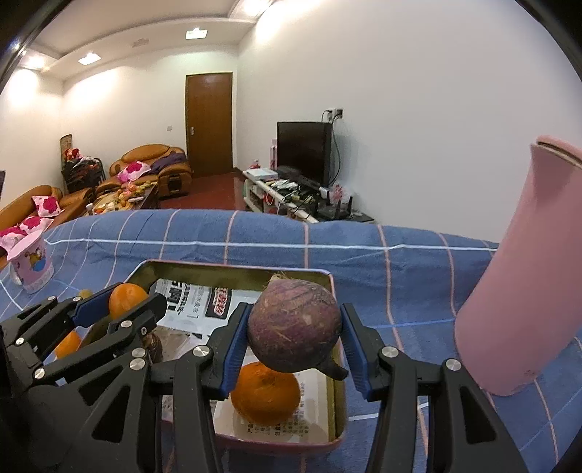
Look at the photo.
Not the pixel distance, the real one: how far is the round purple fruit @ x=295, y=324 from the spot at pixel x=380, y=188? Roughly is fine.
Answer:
128 centimetres
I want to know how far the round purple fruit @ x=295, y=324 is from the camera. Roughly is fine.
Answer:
9 centimetres
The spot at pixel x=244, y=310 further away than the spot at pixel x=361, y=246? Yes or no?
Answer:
No
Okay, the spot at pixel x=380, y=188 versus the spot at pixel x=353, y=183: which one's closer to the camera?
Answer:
The spot at pixel x=380, y=188
